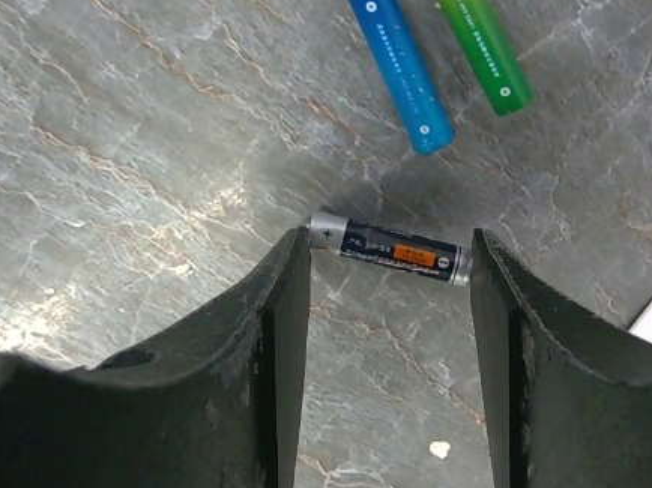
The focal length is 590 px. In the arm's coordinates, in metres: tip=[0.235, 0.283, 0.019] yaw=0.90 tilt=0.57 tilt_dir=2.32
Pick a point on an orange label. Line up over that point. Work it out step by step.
Orange label: pixel (407, 254)
Going straight down, the gripper lands at: (390, 240)
Error right in the picture: about 0.004 m
Error up in the picture: about -0.003 m
Picture right, in the arm's axes = (cos(yaw), sin(yaw)) = (cos(0.90), sin(0.90)) = (0.622, 0.783)
Picture up, in the arm's axes = (-sin(yaw), cos(yaw)) = (-0.783, 0.622)
Move = error right * picture right + error up * picture up = 0.004 * (0.622, 0.783) + (-0.003) * (-0.783, 0.622) = (0.005, 0.001) m
New position = tip + move = (0.235, 0.283) + (0.005, 0.001) = (0.240, 0.284) m
Length of the move = sqrt(0.005^2 + 0.001^2) = 0.005 m
Lined up already (within 0.02 m)? 0.005 < 0.02, so yes
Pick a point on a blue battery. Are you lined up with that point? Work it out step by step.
Blue battery: pixel (374, 3)
Going straight down, the gripper lands at: (390, 240)
Error right in the picture: about -0.003 m
Error up in the picture: about 0.058 m
Picture right, in the arm's axes = (cos(yaw), sin(yaw)) = (cos(0.90), sin(0.90)) = (0.622, 0.783)
Picture up, in the arm's axes = (-sin(yaw), cos(yaw)) = (-0.783, 0.622)
Move = error right * picture right + error up * picture up = -0.003 * (0.622, 0.783) + 0.058 * (-0.783, 0.622) = (-0.047, 0.034) m
New position = tip + move = (0.235, 0.283) + (-0.047, 0.034) = (0.188, 0.317) m
Length of the move = sqrt((-0.047)^2 + 0.034^2) = 0.058 m
Lined up (within 0.02 m)? 0.058 >= 0.02, so no
